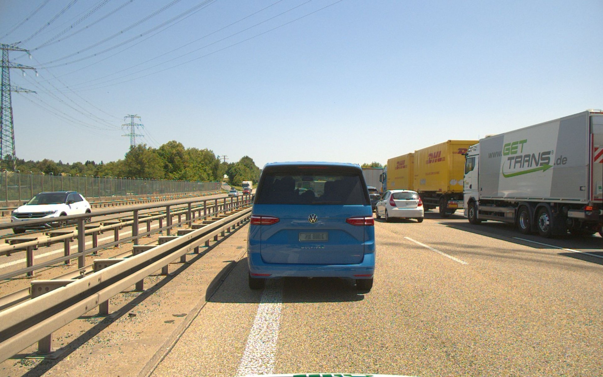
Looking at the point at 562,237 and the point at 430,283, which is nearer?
the point at 430,283

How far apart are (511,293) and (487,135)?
645 inches

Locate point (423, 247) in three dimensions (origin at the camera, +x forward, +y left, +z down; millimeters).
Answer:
(13500, -3120, 1569)

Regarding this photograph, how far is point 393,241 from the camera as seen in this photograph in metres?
14.8

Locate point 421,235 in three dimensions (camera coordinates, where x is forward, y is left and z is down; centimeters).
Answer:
(1683, -380, 159)

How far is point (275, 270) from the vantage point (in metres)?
6.93

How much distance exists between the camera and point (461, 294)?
751cm

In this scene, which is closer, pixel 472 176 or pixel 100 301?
pixel 100 301

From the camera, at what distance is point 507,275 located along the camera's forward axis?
9084 millimetres

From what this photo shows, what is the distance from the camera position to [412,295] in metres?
7.31

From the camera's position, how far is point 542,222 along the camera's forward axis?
16.9m

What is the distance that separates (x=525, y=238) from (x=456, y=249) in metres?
4.28

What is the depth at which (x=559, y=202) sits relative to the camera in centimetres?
1655

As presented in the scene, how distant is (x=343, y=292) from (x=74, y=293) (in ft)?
13.7

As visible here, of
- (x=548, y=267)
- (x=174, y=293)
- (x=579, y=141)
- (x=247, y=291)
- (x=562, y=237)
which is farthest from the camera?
(x=562, y=237)

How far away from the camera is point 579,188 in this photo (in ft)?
47.8

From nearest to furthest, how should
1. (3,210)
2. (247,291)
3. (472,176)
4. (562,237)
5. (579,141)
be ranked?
(247,291)
(579,141)
(562,237)
(472,176)
(3,210)

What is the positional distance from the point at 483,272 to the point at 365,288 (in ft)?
9.83

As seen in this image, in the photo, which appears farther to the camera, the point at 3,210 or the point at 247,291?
the point at 3,210

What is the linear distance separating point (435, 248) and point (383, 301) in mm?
6706

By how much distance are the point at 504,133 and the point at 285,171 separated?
15141mm

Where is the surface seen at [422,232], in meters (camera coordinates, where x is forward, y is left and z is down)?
(18.07, -4.14, 1.61)

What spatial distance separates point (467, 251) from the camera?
12.6m
